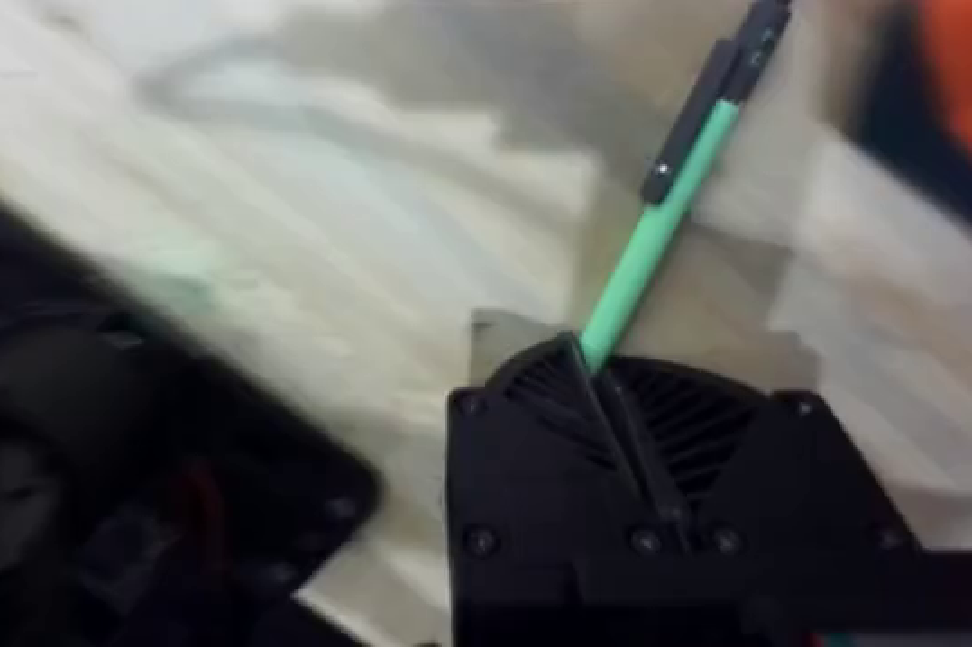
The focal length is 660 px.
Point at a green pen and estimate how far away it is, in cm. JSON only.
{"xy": [657, 226], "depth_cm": 19.7}
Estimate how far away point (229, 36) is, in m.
0.19
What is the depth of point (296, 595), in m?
0.26
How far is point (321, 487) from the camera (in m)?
0.23
